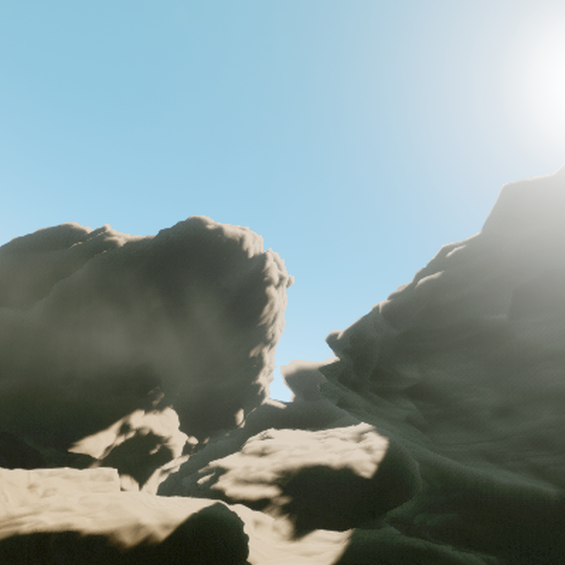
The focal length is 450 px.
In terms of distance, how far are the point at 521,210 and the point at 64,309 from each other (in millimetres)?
35971

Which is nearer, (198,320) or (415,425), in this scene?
(415,425)

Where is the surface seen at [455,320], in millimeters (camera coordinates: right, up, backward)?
(4418, -1053, -11532)

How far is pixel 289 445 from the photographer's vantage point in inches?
1544

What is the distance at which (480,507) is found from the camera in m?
19.0

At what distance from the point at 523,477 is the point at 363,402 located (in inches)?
276

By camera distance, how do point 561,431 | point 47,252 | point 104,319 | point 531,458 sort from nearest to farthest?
point 561,431 < point 531,458 < point 104,319 < point 47,252

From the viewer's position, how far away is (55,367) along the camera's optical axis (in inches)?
1355

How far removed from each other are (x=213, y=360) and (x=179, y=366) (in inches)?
203

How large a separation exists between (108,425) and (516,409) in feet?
88.8

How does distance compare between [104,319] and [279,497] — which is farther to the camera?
[104,319]

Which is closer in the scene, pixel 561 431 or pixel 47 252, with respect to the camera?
pixel 561 431

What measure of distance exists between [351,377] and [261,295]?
31.1 metres

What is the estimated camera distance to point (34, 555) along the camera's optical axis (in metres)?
10.2

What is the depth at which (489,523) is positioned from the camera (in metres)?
17.6

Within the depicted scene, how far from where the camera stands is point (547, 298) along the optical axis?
1068 cm

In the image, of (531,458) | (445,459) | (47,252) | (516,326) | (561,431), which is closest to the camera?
(516,326)

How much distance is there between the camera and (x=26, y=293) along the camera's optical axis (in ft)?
150

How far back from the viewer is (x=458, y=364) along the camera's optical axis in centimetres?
1207

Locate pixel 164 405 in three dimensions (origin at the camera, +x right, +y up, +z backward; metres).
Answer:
(-9.95, -10.64, -37.46)

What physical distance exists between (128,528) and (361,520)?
23709 mm

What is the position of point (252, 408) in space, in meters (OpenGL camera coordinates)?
(-3.68, -15.91, -54.70)

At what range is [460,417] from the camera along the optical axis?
13.7 meters
